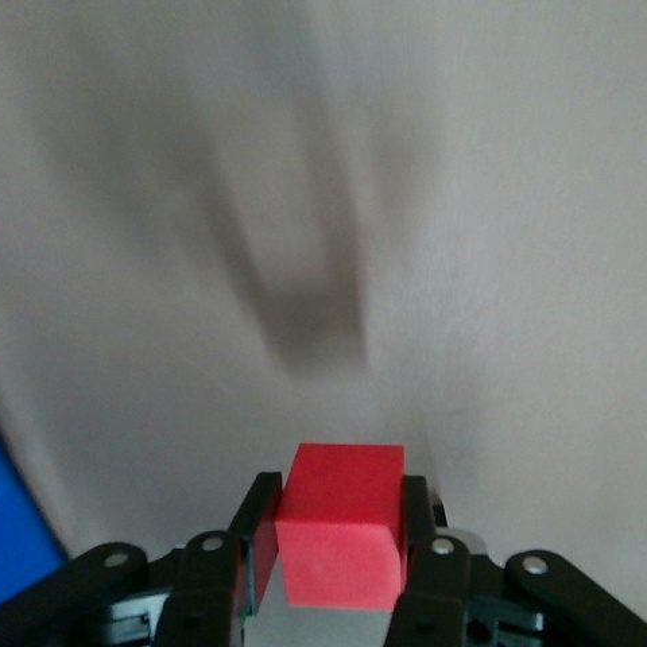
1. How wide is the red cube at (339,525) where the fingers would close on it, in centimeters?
3.3 cm
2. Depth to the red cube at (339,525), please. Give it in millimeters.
133 mm
